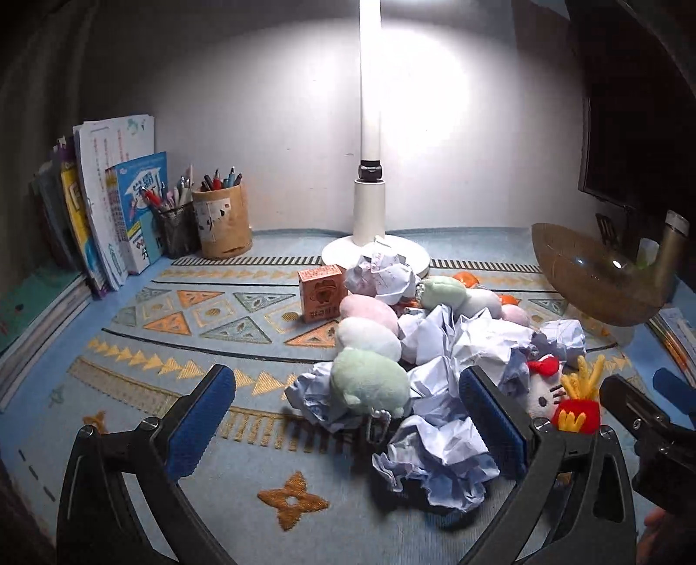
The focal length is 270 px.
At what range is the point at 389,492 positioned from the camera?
13.3 cm

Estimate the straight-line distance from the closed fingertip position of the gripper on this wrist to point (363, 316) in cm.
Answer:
7.3

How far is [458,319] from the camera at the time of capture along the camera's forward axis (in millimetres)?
226

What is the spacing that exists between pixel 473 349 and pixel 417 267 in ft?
0.73

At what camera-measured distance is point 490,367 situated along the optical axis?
0.430 ft

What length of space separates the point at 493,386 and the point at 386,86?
0.45 m

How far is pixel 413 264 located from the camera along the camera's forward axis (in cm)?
36.2

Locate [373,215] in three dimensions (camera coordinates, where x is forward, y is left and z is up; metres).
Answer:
(0.384, -0.043, 0.110)

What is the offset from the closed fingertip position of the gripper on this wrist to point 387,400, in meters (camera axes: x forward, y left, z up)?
(0.008, -0.024, -0.027)

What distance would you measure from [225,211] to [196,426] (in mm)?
388

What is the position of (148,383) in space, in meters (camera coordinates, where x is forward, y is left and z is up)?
(0.198, 0.192, -0.093)

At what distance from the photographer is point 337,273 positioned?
262 millimetres

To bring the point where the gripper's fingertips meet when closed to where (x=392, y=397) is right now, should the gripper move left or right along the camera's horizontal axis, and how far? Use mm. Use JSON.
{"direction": "right", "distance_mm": 27}

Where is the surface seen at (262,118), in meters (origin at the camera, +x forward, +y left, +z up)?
(0.384, 0.144, 0.302)

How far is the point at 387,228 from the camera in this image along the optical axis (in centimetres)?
47.4

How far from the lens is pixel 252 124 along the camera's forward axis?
390 millimetres

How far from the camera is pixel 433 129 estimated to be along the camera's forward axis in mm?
372

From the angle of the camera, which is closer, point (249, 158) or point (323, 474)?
point (323, 474)

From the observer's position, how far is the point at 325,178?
1.437ft

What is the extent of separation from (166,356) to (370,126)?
385 mm

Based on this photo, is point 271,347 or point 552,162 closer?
point 271,347

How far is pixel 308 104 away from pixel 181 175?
0.29 metres

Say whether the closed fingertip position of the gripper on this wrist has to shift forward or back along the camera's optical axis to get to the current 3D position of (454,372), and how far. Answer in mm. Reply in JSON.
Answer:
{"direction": "forward", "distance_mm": 23}

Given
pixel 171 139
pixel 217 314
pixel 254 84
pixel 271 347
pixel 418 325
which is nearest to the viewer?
pixel 418 325

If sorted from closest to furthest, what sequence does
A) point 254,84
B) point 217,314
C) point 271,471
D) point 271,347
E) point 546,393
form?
point 546,393 → point 271,471 → point 271,347 → point 217,314 → point 254,84

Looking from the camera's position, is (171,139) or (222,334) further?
(171,139)

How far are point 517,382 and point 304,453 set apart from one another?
14.8 centimetres
